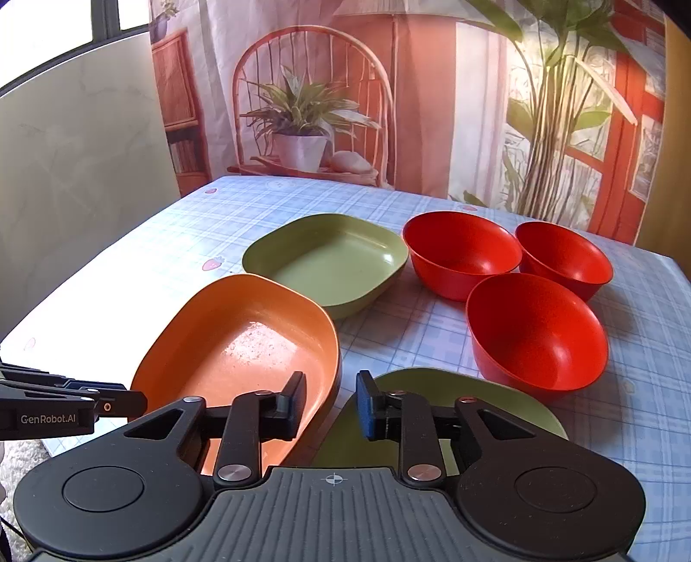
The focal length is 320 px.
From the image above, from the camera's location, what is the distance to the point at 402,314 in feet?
0.974

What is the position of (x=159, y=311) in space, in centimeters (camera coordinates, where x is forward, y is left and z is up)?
(32.5, 19.0, -1.1)

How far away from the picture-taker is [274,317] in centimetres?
21.9

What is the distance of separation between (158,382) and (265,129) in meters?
0.702

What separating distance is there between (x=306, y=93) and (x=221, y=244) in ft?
1.378

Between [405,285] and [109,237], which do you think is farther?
[109,237]

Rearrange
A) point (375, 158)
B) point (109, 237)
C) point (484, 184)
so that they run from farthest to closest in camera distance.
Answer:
point (109, 237) → point (375, 158) → point (484, 184)

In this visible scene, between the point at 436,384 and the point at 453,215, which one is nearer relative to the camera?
the point at 436,384

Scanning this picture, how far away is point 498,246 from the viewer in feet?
1.030

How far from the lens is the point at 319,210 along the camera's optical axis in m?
0.476

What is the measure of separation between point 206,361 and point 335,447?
0.107 meters

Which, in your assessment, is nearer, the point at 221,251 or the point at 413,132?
the point at 221,251

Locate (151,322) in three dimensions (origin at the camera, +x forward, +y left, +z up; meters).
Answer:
(0.312, 0.194, -0.022)

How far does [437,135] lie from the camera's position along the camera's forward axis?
53.7 centimetres

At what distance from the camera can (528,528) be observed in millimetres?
36

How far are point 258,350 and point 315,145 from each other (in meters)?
0.595

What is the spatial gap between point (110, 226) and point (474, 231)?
4.062ft

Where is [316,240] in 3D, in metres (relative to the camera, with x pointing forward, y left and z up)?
(0.384, 0.017, 0.074)

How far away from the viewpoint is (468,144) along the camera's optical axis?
1.689 feet

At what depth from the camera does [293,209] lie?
489mm

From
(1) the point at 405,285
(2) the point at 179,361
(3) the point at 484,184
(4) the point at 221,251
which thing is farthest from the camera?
(3) the point at 484,184

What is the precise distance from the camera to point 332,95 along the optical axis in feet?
1.881
